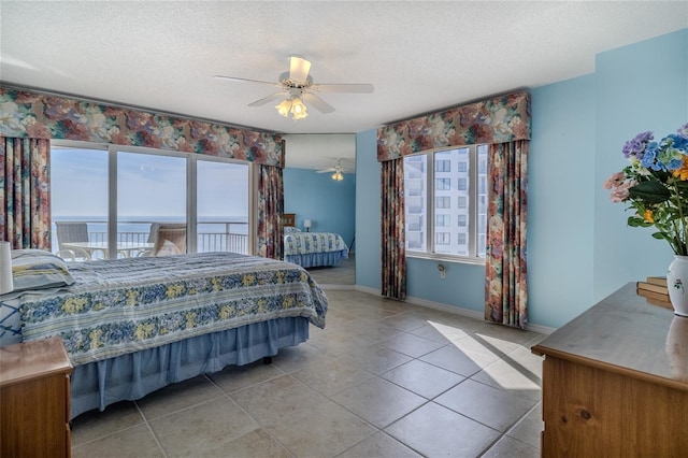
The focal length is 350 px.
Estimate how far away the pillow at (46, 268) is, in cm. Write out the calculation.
Opposite edges: (12, 279), (74, 279)
Real size ≈ 35.3 cm
Apparent size = 74 - 12 = 62 px
Distance = focal length · real size / apparent size = 350 · 35.3 / 62 = 199.3 cm
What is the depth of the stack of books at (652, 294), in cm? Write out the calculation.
Opposite edges: (636, 292), (668, 292)
Real size ≈ 15.5 cm
Apparent size = 668 - 636 = 32 px
Distance = focal length · real size / apparent size = 350 · 15.5 / 32 = 169.5 cm
